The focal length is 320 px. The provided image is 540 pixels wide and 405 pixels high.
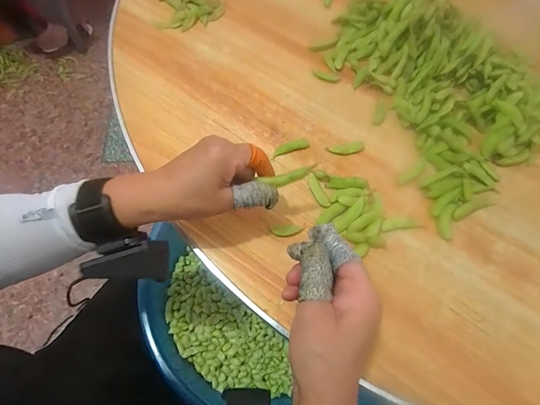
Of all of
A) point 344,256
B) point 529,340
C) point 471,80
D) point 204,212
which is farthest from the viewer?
point 471,80

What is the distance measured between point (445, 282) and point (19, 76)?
1808 mm

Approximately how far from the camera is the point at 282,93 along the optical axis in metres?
0.435

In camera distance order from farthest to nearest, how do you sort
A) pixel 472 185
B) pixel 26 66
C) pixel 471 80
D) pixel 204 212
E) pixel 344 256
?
pixel 26 66, pixel 471 80, pixel 472 185, pixel 204 212, pixel 344 256

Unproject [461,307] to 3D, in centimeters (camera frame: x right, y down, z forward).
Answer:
(19.3, 10.6, 32.3)

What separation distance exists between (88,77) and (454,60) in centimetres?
154.7

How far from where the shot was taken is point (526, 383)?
0.298 m

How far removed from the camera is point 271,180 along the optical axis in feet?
0.975

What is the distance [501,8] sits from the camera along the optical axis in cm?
59.6

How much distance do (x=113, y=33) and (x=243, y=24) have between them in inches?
7.51

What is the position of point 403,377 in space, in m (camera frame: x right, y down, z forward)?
(0.122, 0.159, 0.292)

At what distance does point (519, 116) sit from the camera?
0.408m

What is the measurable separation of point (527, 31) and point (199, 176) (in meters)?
0.675

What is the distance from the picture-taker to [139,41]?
1.528 ft

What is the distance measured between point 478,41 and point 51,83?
1.657m

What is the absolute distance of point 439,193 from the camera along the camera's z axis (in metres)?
0.371

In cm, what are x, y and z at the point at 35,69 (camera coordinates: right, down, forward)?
(-106.1, -59.9, 144.9)

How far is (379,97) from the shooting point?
441mm

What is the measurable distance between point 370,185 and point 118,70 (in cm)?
36.6

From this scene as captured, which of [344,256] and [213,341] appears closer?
[344,256]

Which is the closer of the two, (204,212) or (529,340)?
(204,212)

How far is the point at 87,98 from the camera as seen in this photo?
55.13 inches
